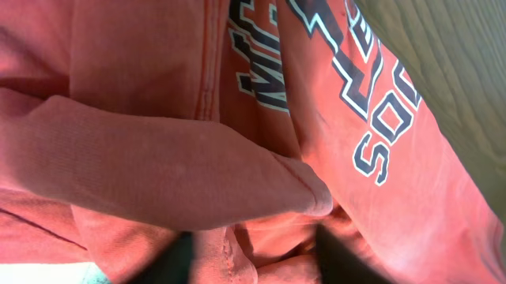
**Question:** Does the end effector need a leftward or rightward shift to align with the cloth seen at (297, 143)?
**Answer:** right

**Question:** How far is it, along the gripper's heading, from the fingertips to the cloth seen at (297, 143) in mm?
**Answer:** 62

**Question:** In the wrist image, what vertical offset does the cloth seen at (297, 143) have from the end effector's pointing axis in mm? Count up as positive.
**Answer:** 7

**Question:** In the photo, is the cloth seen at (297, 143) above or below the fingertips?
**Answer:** above

